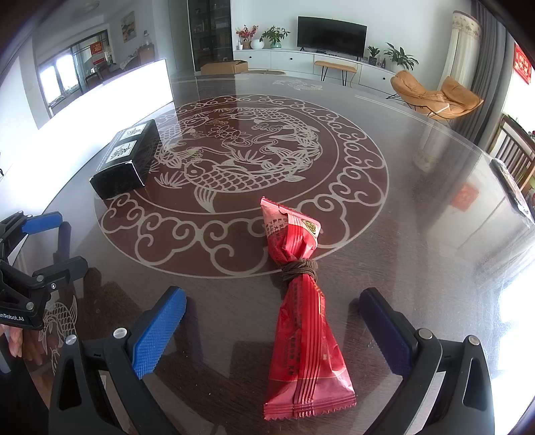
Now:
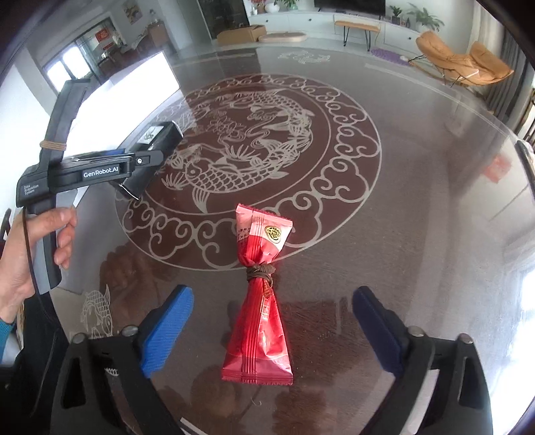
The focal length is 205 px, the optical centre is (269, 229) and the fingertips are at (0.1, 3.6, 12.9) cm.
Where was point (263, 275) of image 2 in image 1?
[310, 271]
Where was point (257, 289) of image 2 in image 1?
[308, 286]
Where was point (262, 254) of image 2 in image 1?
[305, 247]
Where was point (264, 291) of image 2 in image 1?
[316, 289]
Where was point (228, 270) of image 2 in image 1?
[247, 276]
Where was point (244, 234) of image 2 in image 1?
[279, 225]
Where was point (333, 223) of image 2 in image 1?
[359, 224]
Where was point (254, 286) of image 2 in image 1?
[303, 284]
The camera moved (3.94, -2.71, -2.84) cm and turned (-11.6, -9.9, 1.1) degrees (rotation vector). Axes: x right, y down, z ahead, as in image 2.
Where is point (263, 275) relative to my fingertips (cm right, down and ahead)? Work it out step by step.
Match in image 1: (310, 271)
Lens distortion: small
Corrected for the turn = (310, 271) rotated by (11.6, 9.9, -1.1) degrees = (348, 229)
Parallax in x = 348 - 263 = 85 px
Pixels from centre = 348 - 269 = 79 px
Depth = (focal length * move right - pixels from centre * move ahead) / parallax = (205 * 3.94 - 79 * (-2.84)) / 85 = (807.7 - (-224.36)) / 85 = 1032.06 / 85 = 12.1 cm
Right of the camera = (x - centre x) * depth / focal length = (263 - 269) * 12.1 / 205 = -0.4 cm
Down from the camera = (y - centre y) * depth / focal length = (275 - 229) * 12.1 / 205 = 2.7 cm
Offset = (right, down, depth) - fingertips = (-0.4, 2.7, 12.1) - (0.1, 3.6, 12.9) = (-0.5, -0.9, -0.8) cm
Between the fingers? maybe
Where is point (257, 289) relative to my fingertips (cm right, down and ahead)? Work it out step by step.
Match in image 1: (308, 286)
Lens distortion: small
Corrected for the turn = (308, 286) rotated by (11.6, 9.9, -1.1) degrees = (345, 244)
Parallax in x = 345 - 257 = 88 px
Pixels from centre = 345 - 269 = 76 px
Depth = (focal length * move right - pixels from centre * move ahead) / parallax = (205 * 3.94 - 76 * (-2.84)) / 88 = (807.7 - (-215.84)) / 88 = 1023.54 / 88 = 11.6 cm
Right of the camera = (x - centre x) * depth / focal length = (257 - 269) * 11.6 / 205 = -0.7 cm
Down from the camera = (y - centre y) * depth / focal length = (289 - 229) * 11.6 / 205 = 3.4 cm
Offset = (right, down, depth) - fingertips = (-0.7, 3.4, 11.6) - (0.1, 3.6, 12.9) = (-0.8, -0.2, -1.3) cm
Between the fingers? yes
